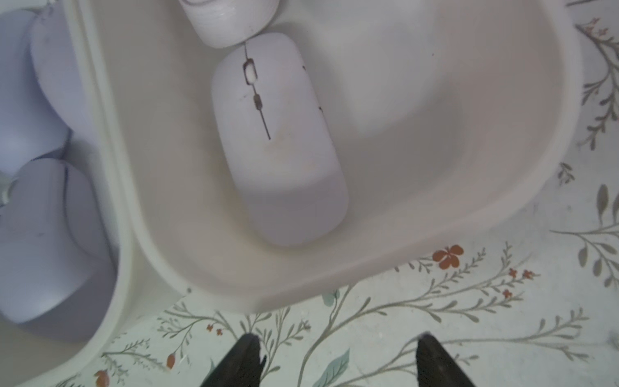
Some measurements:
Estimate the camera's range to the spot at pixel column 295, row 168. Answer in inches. 5.5
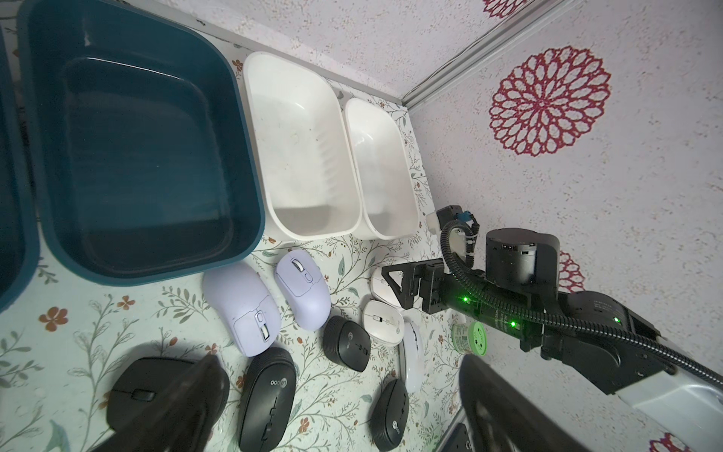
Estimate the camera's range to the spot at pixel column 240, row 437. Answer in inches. 3.2
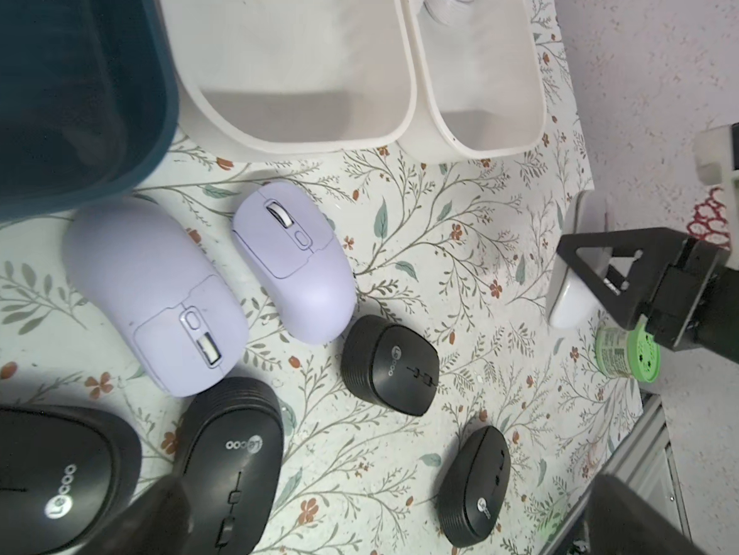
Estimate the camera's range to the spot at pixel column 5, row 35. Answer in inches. 8.8
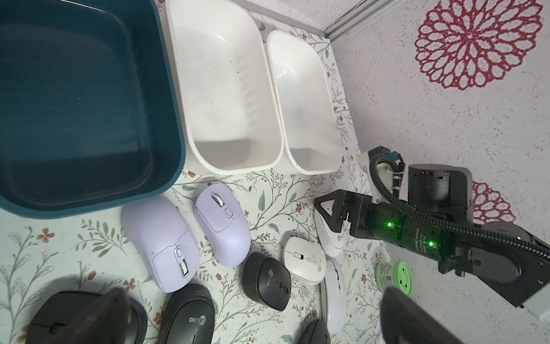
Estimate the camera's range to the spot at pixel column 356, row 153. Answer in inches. 27.1
